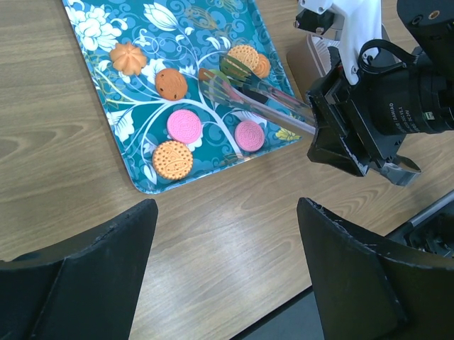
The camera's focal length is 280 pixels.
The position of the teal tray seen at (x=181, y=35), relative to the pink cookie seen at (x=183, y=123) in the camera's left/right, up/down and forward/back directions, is 1 cm to the left, 13 cm up and 3 cm forward.
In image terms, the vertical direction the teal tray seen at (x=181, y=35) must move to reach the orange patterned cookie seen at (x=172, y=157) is down.
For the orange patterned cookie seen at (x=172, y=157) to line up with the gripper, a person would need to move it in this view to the right.
